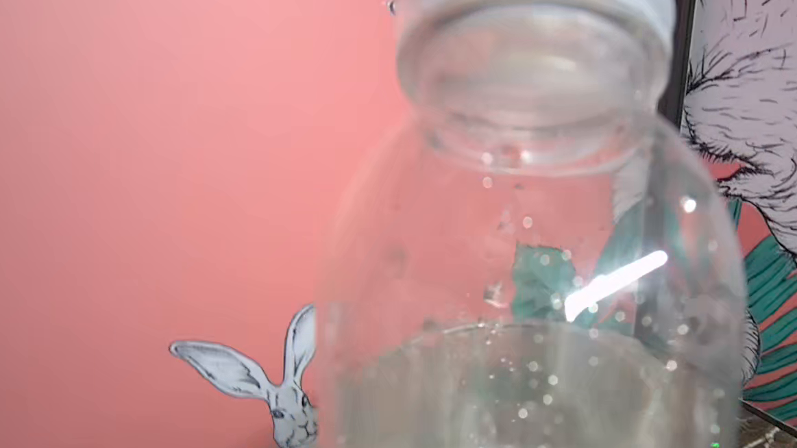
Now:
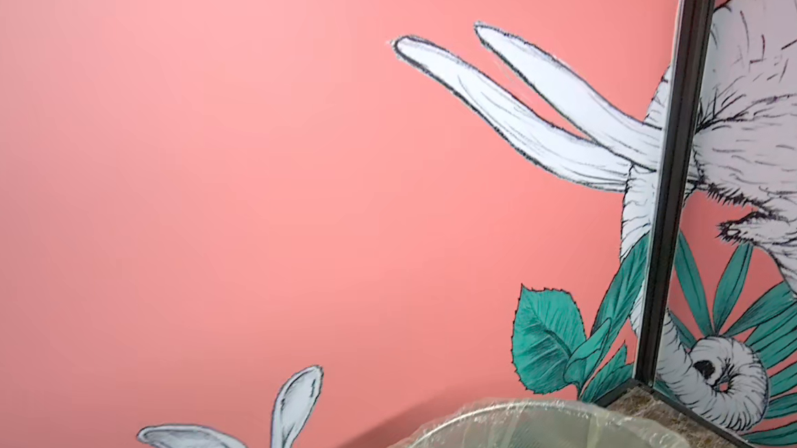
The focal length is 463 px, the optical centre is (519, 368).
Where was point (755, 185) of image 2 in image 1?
[742, 141]
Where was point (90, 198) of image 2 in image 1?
[131, 132]
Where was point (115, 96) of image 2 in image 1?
[151, 44]
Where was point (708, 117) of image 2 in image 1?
[697, 77]
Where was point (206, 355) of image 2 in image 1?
[227, 280]
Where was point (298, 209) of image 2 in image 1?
[306, 152]
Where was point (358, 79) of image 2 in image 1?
[358, 35]
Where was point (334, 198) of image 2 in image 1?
[338, 144]
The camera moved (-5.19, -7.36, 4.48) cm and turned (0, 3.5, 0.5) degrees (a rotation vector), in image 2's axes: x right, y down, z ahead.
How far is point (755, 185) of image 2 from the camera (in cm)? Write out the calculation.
Same point in image 1: (742, 141)
Lens distortion: small, but non-square pixels can throw off triangulation
Depth ≈ 66.1 cm
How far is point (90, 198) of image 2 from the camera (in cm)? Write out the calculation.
Same point in image 1: (131, 132)
Lens distortion: small, but non-square pixels can throw off triangulation
Depth ≈ 34.0 cm
